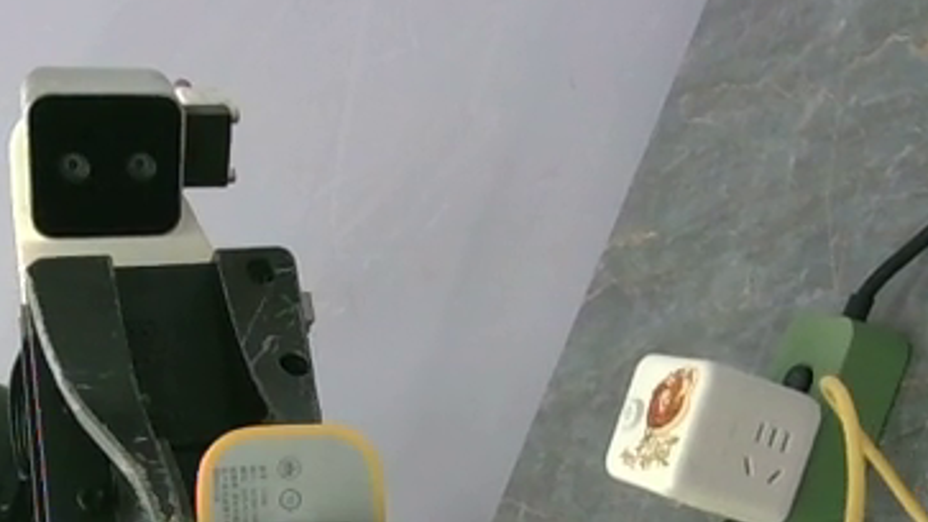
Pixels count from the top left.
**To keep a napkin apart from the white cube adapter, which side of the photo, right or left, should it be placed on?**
left

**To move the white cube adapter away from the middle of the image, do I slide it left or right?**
right

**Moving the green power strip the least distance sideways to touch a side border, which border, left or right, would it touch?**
right

